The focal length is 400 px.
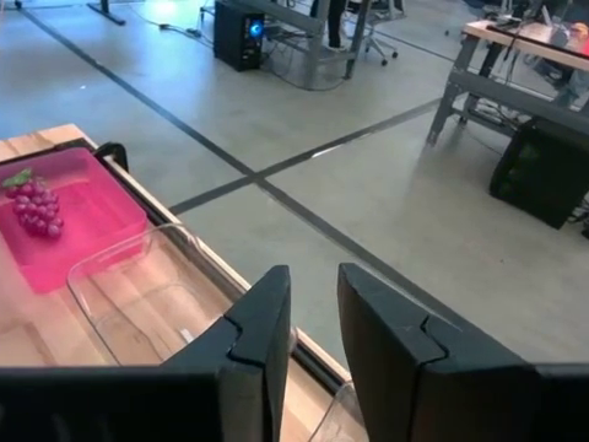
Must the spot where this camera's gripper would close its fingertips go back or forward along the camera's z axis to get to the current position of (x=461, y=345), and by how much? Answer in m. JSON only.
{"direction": "back", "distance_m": 0.044}

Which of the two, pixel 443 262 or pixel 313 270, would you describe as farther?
pixel 443 262

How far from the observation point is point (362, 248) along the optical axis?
2.017 metres

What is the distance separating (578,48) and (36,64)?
3789 mm

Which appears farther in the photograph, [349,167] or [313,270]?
[349,167]

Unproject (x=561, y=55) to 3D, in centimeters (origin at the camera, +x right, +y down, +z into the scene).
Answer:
(148.6, -91.9, 223.2)

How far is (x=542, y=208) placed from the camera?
241.8cm

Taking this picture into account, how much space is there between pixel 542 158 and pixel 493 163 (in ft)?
2.101

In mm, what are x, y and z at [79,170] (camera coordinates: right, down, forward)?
(-410, -97, 744)

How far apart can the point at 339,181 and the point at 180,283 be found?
1.920 m

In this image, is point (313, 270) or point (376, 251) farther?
point (376, 251)

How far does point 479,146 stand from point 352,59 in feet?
4.570

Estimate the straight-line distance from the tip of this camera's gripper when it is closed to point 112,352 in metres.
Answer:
0.487

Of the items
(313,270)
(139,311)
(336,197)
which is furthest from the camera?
(336,197)

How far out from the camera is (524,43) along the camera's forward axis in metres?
2.340

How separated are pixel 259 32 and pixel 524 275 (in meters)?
2.770

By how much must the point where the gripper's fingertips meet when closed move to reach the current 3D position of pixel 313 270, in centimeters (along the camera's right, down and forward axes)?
(7.8, 21.0, 173.3)

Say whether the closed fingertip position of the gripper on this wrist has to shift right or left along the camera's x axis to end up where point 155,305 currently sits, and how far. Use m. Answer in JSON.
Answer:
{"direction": "left", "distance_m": 0.209}

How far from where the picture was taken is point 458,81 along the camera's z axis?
268.5 centimetres

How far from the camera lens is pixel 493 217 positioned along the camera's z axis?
2.406 metres

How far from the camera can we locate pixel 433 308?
1.788 meters

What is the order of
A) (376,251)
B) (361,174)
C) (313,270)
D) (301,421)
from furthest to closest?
(361,174) → (376,251) → (313,270) → (301,421)

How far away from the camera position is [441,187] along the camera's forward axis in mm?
2579

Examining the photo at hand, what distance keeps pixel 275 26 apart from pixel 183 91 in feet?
3.574

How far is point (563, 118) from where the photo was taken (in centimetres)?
235.2

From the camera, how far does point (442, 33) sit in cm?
546.5

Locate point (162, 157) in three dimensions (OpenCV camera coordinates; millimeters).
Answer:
(-792, -379, 2366)
